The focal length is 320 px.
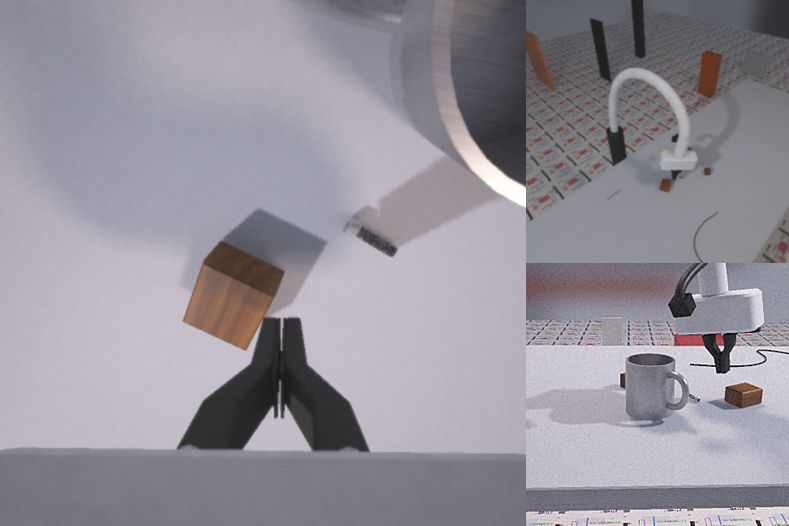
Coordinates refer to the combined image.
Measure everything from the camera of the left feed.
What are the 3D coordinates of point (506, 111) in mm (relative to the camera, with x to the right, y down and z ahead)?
(93, -58, 113)

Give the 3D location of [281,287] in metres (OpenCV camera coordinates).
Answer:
(0.011, 0.014, 0.184)

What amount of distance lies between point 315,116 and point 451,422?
210 millimetres

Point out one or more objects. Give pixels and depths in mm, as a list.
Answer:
- bolt [369,237]: 148 mm
- mug [520,94]: 110 mm
- block [232,295]: 162 mm

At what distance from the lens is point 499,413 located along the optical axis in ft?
0.617

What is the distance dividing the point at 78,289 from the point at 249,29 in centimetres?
19.2

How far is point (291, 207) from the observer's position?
0.159 metres

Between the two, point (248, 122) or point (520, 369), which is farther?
point (520, 369)

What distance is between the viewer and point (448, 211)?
140 millimetres

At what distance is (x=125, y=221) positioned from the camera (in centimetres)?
18.9

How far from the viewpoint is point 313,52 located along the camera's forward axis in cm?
12.5

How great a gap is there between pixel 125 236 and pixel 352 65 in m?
0.151

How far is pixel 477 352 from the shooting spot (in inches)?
6.75

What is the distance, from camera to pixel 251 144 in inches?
5.88

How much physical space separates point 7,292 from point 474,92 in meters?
0.309

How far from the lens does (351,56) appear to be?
122mm
